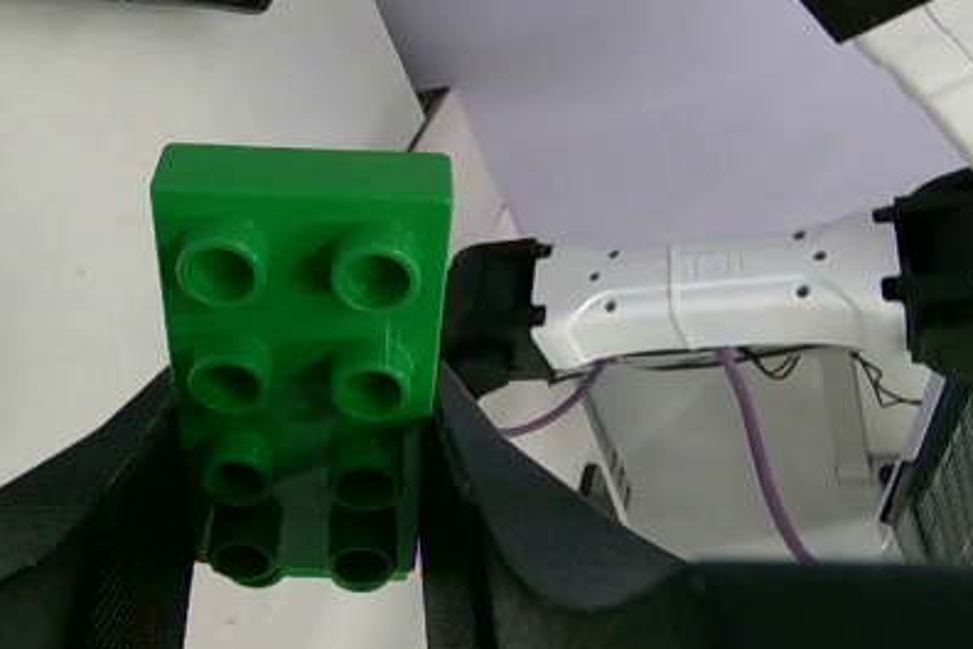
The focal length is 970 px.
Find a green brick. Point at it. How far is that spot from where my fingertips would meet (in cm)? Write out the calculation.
Where the fingertips would meet: pixel (309, 371), depth ≈ 14.9 cm
Green brick: pixel (303, 313), depth ≈ 10.9 cm
Ahead = object depth − fingertip depth = 10.9 − 14.9 = -4.0 cm
Right of the fingertips ≈ 0.1 cm
Down from the fingertips ≈ -1.1 cm
Distance = √(ahead² + right² + down²) = √((-4.0)² + 0.1² + (-1.1)²) = 4.1 cm
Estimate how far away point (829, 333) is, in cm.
49.2
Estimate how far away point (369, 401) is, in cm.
11.4
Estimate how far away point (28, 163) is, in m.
0.457
